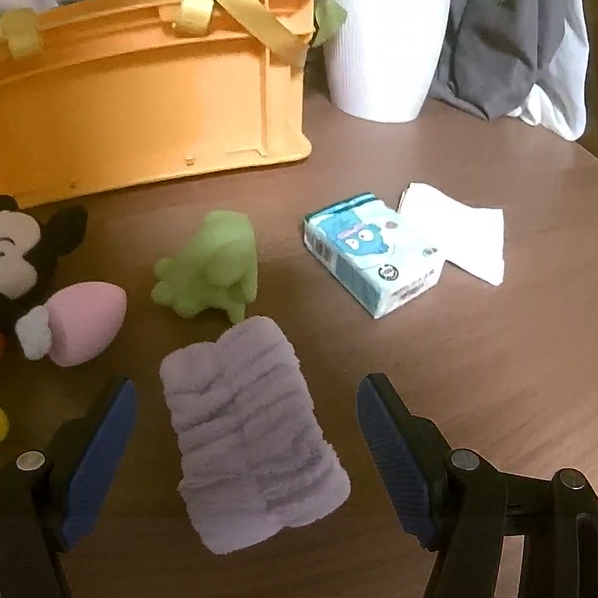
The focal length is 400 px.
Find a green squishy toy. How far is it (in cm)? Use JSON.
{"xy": [211, 270], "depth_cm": 18.2}
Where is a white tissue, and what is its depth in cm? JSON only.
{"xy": [462, 231], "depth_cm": 24.9}
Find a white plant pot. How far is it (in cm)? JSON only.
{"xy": [384, 45], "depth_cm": 32.0}
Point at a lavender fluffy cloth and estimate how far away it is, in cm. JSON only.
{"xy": [254, 430], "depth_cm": 12.5}
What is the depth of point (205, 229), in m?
0.196
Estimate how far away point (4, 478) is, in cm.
6.3
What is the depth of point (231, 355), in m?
0.147
